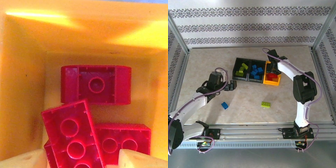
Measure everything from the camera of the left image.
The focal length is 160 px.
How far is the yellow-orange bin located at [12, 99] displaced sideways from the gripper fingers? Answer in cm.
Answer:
Approximately 4cm left.
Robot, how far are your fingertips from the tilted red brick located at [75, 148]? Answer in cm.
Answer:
Looks like 2cm.
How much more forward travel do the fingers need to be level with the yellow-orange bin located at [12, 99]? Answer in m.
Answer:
About 0.01m, forward only.
